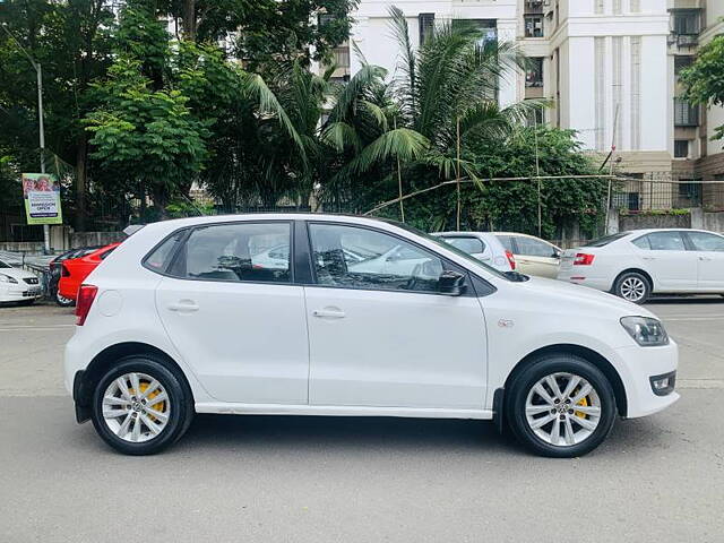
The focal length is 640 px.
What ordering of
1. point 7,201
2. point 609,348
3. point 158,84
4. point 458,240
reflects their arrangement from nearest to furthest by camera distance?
1. point 609,348
2. point 458,240
3. point 158,84
4. point 7,201

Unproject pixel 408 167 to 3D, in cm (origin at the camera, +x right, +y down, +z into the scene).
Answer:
(130, -287, 1786)

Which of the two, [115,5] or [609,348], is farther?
[115,5]

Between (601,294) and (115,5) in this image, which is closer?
(601,294)

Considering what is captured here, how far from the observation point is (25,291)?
15.9 metres

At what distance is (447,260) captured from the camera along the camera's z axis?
4613 mm

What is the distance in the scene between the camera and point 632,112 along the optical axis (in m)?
32.7

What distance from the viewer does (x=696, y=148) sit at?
119 feet

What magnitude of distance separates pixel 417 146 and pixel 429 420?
1221 centimetres

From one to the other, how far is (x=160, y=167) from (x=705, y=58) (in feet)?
49.6

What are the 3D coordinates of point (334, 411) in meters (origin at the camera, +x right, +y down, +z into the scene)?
(-0.20, 0.99, 4.55)

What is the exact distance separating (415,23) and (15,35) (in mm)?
19339

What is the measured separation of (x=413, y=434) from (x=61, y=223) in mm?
16637

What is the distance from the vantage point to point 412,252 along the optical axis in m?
4.68

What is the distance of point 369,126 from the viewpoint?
59.2 ft

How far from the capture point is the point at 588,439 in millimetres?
4516

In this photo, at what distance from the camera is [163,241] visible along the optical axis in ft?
16.0

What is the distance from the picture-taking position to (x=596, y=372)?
448 cm

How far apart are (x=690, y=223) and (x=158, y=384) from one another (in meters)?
18.0

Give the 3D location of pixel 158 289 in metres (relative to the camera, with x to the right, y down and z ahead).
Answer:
(-1.48, 0.13, 4.70)

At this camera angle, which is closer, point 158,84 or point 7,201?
point 158,84

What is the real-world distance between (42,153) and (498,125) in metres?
12.7

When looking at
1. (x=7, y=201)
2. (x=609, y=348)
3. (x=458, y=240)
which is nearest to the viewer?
(x=609, y=348)
